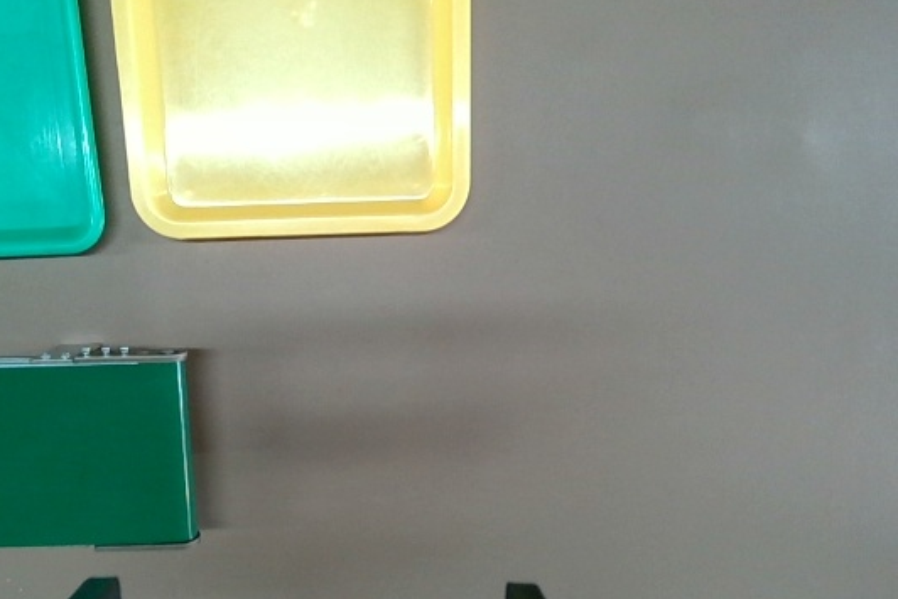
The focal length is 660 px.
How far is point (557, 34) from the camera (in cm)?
51.5
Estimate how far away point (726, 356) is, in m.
0.580
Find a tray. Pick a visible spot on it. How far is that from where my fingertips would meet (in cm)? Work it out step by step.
Where the fingertips would meet: at (319, 598), depth ≈ 16.4 cm
Tray: at (296, 83), depth ≈ 51.5 cm
Forward = object depth - fingertip depth = 51.5 - 16.4 = 35.1 cm
Right of the fingertips ≈ -4.1 cm
Down from the fingertips ≈ -27.9 cm
Straight-line distance = sqrt(forward^2 + right^2 + down^2) = sqrt(35.1^2 + (-4.1)^2 + (-27.9)^2) = 45.0 cm
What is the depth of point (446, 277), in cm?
55.4
